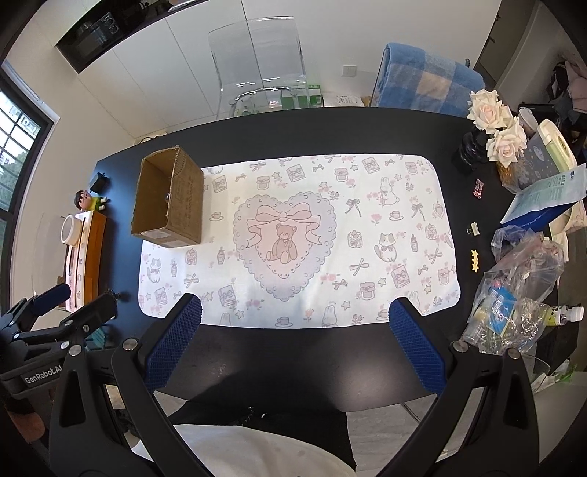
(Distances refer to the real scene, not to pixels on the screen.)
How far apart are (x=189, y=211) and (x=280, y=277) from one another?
0.796ft

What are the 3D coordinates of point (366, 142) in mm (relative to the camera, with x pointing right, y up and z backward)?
(185, 230, -528)

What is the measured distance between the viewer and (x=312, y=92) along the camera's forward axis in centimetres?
119.6

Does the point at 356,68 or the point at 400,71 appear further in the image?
the point at 356,68

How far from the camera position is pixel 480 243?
0.426m

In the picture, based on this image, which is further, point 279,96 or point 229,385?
point 279,96

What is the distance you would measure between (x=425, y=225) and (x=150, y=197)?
0.638m

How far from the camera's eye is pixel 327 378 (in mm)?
391

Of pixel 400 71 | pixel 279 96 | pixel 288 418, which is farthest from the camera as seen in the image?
pixel 279 96

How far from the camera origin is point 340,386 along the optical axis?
0.382 m

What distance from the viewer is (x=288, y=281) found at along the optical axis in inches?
17.86

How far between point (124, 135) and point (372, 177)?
199.2cm

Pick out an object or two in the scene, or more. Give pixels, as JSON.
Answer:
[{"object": "box", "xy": [169, 202]}]

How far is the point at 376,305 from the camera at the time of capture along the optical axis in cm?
42.3

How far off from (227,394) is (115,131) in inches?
78.20

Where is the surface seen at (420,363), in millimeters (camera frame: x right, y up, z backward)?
(56, -58, -77)

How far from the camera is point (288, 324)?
16.93 inches

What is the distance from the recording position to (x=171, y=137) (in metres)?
0.611
